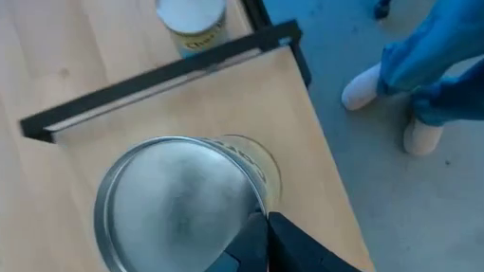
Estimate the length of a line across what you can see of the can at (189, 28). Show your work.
Actual size ≈ 5.8 cm
Edges: (168, 28), (225, 28)
Size in pixels = 225 − 168 = 57 px
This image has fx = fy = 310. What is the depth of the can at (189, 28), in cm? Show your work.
Distance = focal length × actual size ÷ size in pixels = 310 × 5.8 ÷ 57 = 31.5 cm
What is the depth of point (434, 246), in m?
1.18
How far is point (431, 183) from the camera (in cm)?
118.8
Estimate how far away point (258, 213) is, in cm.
10.5
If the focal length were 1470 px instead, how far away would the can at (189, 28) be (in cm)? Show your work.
Distance = focal length × actual size ÷ size in pixels = 1470 × 5.8 ÷ 57 = 149.6 cm
